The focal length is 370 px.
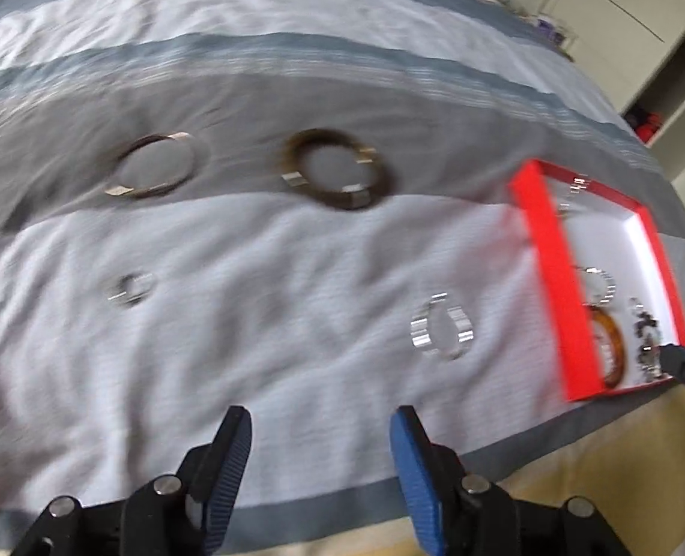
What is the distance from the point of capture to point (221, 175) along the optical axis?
232 mm

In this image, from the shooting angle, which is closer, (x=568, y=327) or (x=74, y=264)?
(x=74, y=264)

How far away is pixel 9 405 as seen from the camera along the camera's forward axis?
0.125 meters

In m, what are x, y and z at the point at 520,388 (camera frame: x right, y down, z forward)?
(0.118, 0.069, 0.214)

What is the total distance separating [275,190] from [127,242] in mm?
100

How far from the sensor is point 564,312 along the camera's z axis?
0.797 ft

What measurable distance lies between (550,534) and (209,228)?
21.5 cm

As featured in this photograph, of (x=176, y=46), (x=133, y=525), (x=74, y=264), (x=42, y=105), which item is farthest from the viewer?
(x=176, y=46)

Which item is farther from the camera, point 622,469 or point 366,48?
point 366,48

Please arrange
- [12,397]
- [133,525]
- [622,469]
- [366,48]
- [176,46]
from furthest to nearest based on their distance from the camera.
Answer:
[366,48], [176,46], [622,469], [12,397], [133,525]

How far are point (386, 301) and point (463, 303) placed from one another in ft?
0.183

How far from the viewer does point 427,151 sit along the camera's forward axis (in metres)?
0.303

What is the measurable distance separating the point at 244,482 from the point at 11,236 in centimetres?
21.7

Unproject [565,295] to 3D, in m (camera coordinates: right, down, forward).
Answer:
(0.169, 0.009, 0.244)

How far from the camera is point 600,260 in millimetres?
309

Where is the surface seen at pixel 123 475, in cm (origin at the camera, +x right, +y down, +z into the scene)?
(-10.3, 9.1, 13.2)

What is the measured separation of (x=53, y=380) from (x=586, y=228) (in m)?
0.456

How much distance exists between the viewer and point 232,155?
24.3 centimetres

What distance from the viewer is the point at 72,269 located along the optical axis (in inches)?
6.82

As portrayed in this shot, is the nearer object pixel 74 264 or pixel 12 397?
pixel 12 397

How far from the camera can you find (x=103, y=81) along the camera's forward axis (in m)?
0.262

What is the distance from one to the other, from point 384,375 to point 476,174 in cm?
20.9

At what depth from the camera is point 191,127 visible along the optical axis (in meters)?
0.249
